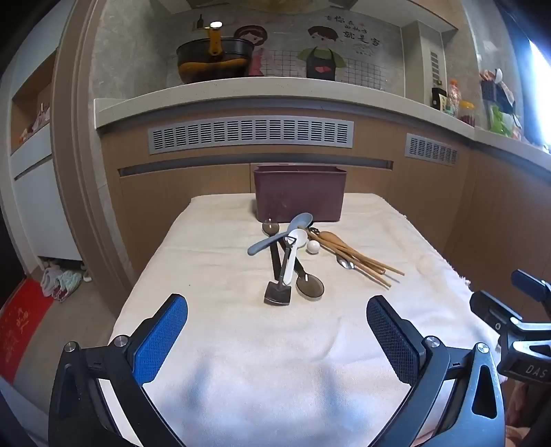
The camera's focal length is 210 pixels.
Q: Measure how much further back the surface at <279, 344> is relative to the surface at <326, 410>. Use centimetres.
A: 6.7 centimeters
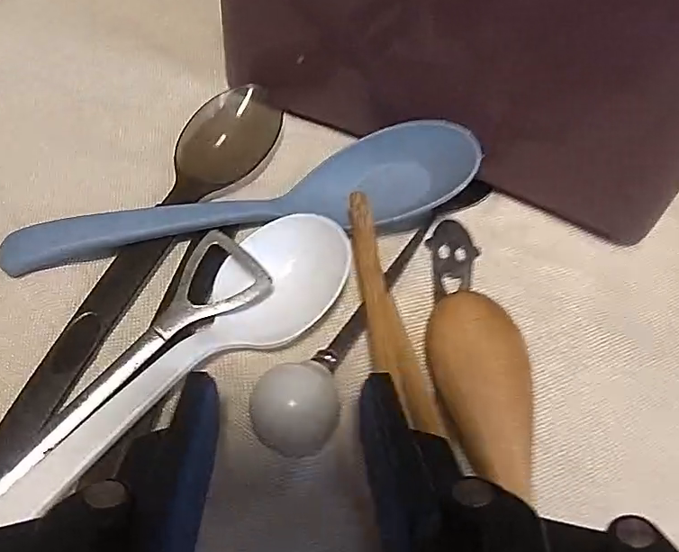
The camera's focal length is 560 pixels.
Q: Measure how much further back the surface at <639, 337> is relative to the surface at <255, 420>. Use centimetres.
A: 3.1 centimeters
